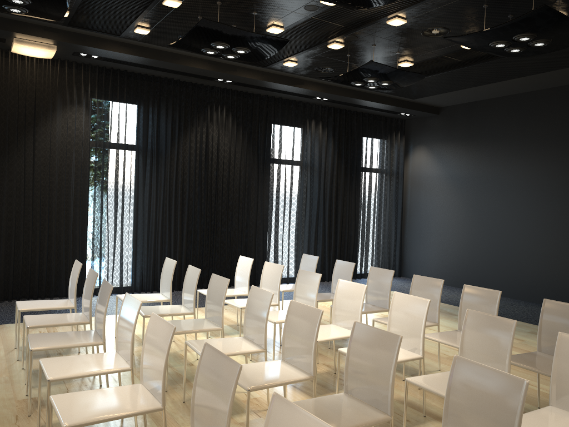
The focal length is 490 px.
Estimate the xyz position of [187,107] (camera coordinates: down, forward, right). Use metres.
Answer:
(-1.76, 8.17, -1.61)

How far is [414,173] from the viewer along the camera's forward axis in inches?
426

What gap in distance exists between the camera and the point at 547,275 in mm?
8302

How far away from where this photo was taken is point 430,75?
25.9 ft

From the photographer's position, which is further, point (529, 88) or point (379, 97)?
point (379, 97)

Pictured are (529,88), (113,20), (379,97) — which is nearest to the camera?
(113,20)

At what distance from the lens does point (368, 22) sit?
5764mm

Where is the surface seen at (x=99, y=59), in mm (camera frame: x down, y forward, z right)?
(-2236, 7170, -2688)

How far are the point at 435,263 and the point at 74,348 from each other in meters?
7.52

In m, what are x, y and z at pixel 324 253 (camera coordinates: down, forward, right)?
(0.79, 9.66, 0.78)

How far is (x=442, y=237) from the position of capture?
33.3 feet

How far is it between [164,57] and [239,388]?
16.4 feet

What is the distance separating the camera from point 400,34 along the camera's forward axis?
6.05 m

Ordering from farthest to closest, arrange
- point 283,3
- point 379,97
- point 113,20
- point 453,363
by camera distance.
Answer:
point 379,97, point 113,20, point 283,3, point 453,363

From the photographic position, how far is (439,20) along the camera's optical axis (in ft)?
18.3

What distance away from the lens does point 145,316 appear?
447 cm

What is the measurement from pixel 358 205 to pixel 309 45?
4.19m

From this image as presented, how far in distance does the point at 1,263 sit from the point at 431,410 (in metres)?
5.84

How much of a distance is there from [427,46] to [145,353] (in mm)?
5442

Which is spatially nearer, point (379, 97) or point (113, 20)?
point (113, 20)

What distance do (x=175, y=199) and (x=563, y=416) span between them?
642cm

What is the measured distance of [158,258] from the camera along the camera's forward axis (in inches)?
312

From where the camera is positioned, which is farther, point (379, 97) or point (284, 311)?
point (379, 97)
